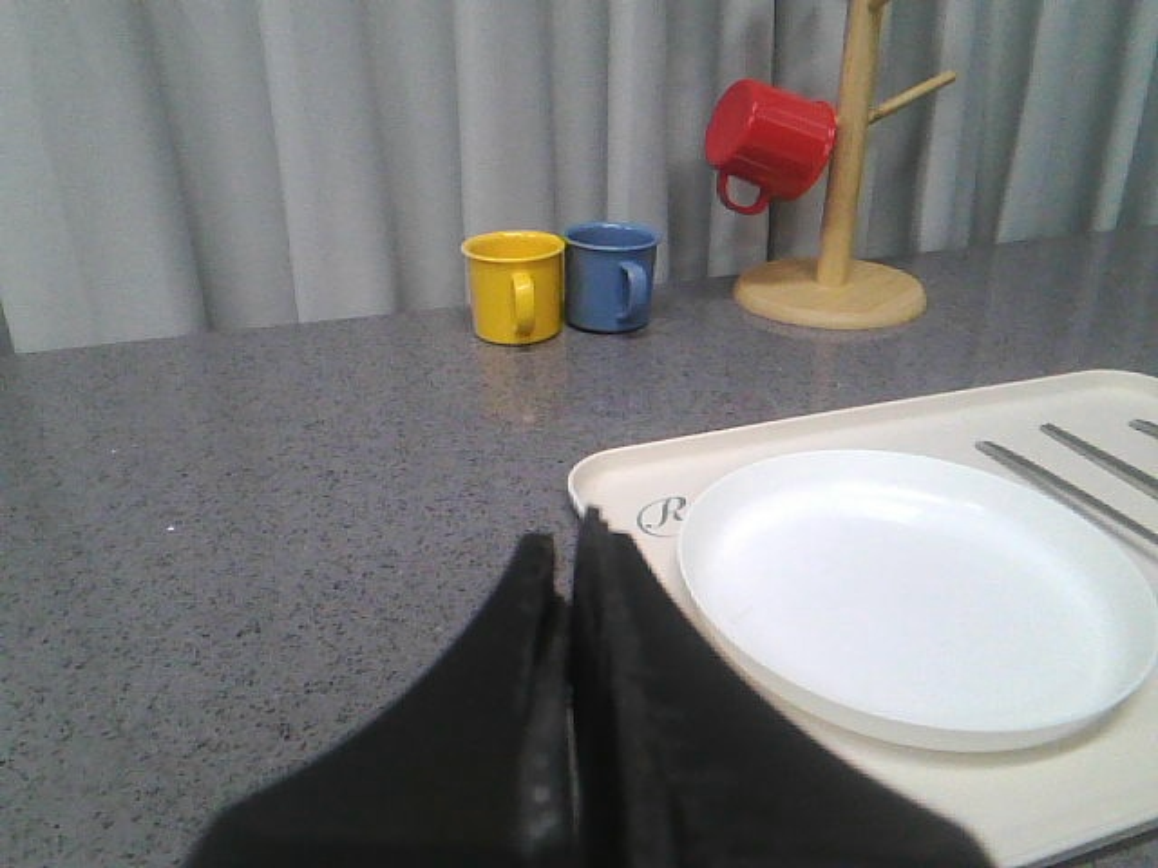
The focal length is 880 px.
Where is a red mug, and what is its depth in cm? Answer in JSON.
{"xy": [769, 136], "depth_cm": 62.0}
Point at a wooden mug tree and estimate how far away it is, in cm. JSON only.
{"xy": [835, 290], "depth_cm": 71.0}
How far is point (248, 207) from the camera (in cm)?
66.1
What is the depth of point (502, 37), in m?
0.653
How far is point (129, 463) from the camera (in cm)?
49.4
